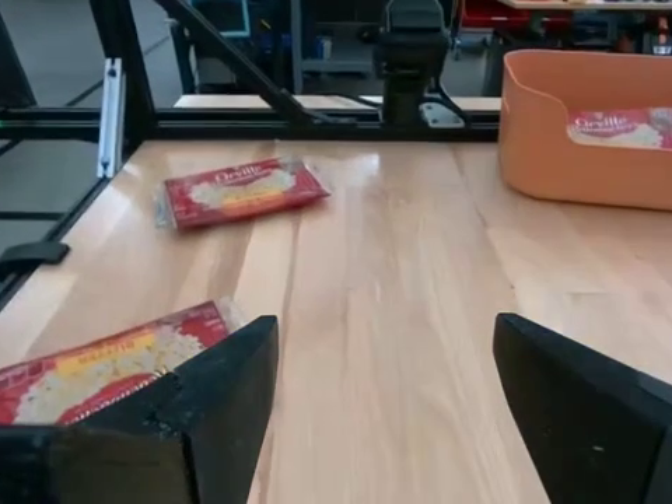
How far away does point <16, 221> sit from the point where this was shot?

Around 193.0 centimetres.

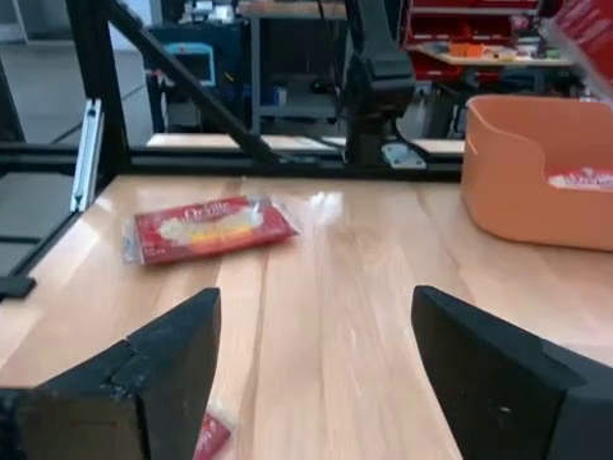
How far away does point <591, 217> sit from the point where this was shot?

Around 41.9 centimetres.

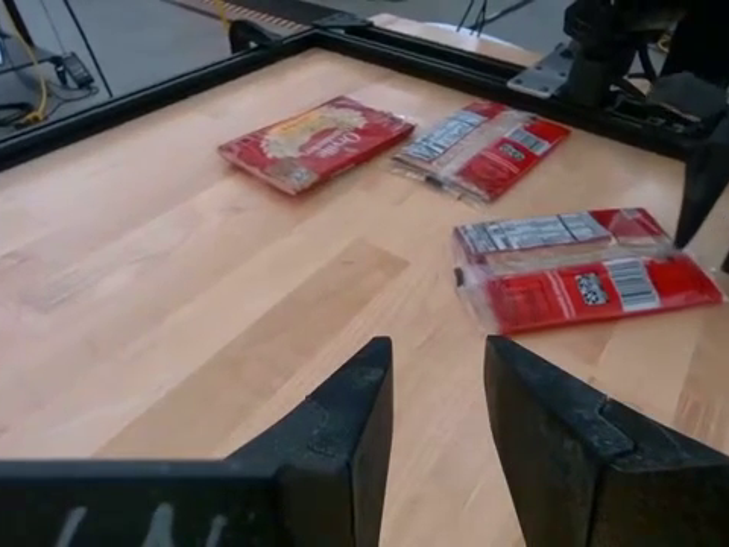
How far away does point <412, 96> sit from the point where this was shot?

Around 55.9 centimetres.

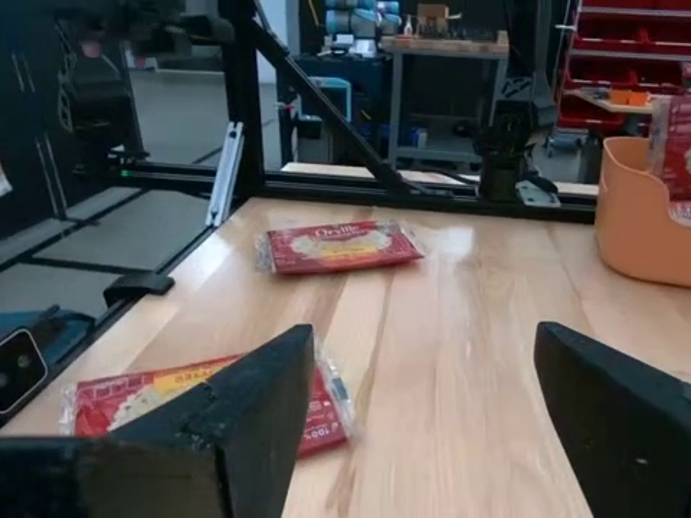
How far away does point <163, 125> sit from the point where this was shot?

Around 381.5 centimetres.

